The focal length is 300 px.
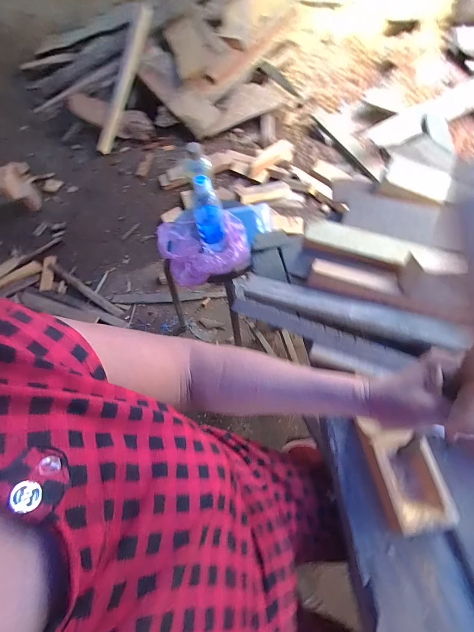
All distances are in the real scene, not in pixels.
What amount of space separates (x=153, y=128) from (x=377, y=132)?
4.307 feet

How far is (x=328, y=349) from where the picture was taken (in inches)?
17.17

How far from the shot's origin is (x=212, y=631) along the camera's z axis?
18.1 cm

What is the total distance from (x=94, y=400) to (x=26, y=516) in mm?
66

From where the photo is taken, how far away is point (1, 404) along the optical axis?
15.7 cm

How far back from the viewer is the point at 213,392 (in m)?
0.316

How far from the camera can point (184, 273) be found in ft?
2.435

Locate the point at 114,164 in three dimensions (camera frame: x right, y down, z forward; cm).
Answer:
(-76.3, -94.1, 191.1)

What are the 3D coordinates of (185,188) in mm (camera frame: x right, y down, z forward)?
(-265, -667, 1592)

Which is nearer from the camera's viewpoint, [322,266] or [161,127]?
[322,266]

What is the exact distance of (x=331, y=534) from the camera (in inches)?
15.62

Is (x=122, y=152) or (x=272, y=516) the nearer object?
(x=272, y=516)

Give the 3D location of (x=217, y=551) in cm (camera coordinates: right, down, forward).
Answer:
(-1.4, 16.6, 20.6)

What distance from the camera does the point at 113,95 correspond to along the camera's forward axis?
6.825ft

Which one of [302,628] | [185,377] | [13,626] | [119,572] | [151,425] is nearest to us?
[13,626]

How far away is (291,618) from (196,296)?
44.17 inches

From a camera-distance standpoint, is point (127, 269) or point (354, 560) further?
point (127, 269)

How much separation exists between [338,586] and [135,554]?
97.8 cm

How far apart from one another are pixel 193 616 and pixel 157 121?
2.161 meters

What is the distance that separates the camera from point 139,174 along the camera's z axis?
5.579 feet

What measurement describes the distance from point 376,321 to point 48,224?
1797 millimetres

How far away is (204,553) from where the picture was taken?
0.195m

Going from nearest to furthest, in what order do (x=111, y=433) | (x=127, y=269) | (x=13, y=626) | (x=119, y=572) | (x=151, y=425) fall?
(x=13, y=626) → (x=119, y=572) → (x=111, y=433) → (x=151, y=425) → (x=127, y=269)
